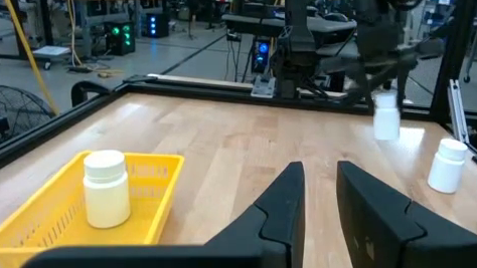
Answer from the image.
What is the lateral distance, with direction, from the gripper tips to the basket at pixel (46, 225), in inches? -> 8.8 in to the left
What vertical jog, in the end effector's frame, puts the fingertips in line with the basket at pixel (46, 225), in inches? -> 5.3 in down
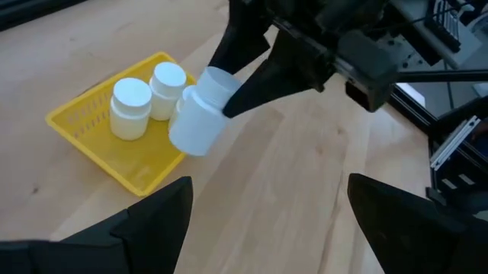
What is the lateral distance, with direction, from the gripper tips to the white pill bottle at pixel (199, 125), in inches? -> 1.9 in to the left
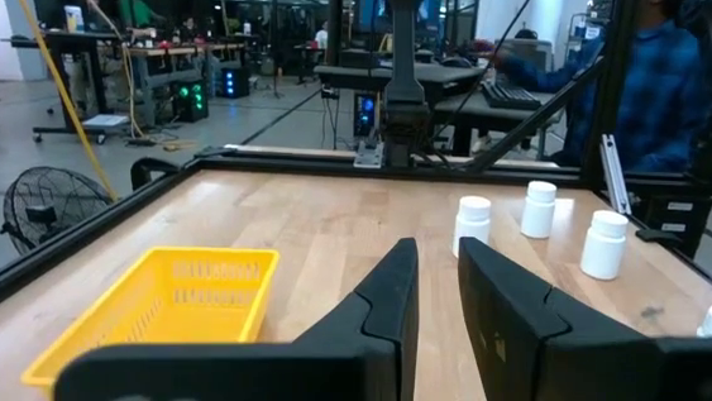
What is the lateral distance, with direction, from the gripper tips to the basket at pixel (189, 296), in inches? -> 7.8 in to the left
